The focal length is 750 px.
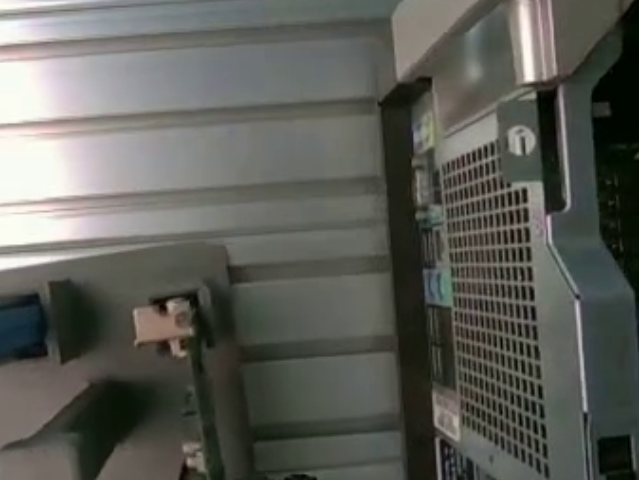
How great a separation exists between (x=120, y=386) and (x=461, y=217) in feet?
0.584

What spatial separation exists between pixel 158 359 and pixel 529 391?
180 mm

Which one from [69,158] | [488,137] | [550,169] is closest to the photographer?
[550,169]

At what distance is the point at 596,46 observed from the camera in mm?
224

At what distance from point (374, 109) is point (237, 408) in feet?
0.535

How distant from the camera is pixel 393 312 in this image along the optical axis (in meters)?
0.377

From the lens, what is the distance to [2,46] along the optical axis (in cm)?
35.8

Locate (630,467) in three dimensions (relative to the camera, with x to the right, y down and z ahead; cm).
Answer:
(8.6, 6.4, 21.7)

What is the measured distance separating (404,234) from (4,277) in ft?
0.638

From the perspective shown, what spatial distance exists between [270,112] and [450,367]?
0.149 metres

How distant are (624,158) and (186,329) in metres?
0.231

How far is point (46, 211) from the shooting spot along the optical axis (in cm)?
35.8

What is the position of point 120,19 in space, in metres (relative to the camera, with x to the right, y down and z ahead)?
(-0.099, -0.110, 0.365)

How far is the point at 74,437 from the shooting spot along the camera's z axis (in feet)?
0.731

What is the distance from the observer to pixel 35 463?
0.216 metres

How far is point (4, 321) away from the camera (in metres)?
0.257

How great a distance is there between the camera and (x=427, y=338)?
0.362m

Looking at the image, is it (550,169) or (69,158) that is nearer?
(550,169)

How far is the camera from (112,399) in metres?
0.344

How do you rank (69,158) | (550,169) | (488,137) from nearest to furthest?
(550,169) < (488,137) < (69,158)

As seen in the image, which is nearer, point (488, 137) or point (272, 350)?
point (488, 137)

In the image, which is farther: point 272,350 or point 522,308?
point 272,350

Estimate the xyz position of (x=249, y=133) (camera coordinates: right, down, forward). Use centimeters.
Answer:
(-3.5, -5.3, 37.2)
